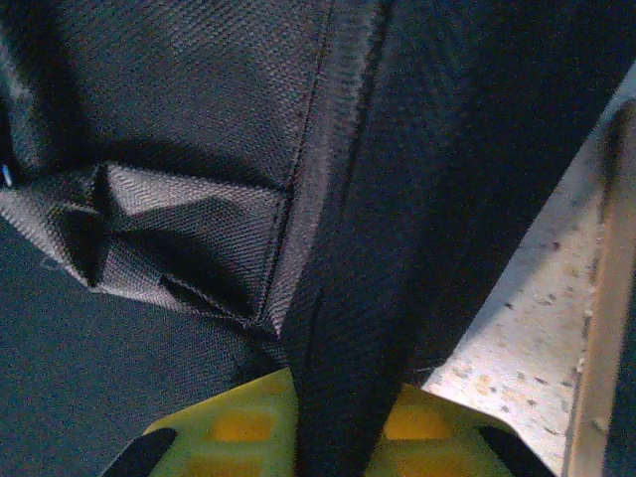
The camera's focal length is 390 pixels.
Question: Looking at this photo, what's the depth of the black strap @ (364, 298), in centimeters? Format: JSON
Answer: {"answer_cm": 5.6}

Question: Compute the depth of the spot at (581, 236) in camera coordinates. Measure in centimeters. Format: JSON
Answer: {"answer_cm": 9.7}

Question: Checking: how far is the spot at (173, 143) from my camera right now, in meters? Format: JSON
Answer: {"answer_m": 0.119}

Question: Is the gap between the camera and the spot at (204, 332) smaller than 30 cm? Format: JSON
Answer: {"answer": true}

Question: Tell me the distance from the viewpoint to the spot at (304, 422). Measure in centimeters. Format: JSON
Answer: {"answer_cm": 6.7}

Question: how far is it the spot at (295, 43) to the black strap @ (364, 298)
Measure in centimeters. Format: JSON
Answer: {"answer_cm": 7.6}

